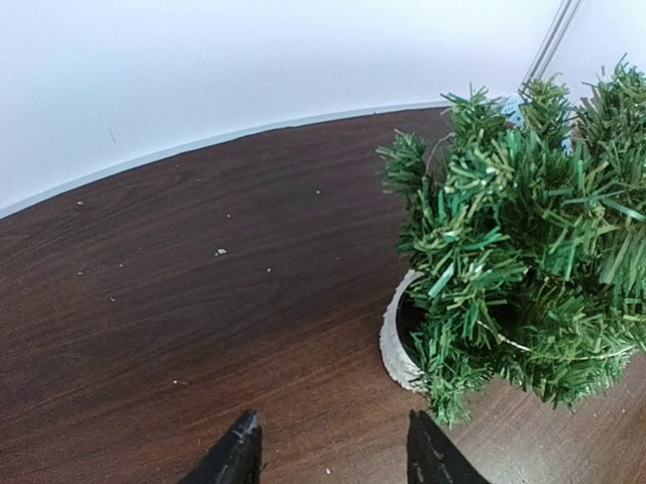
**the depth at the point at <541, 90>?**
About 0.132 metres from the camera.

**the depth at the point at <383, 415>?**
About 0.276 metres from the camera.

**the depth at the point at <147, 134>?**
About 0.401 metres from the camera.

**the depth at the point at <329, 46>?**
About 0.426 metres from the camera.

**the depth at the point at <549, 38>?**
About 0.568 metres from the camera.

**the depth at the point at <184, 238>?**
About 0.347 metres from the camera.

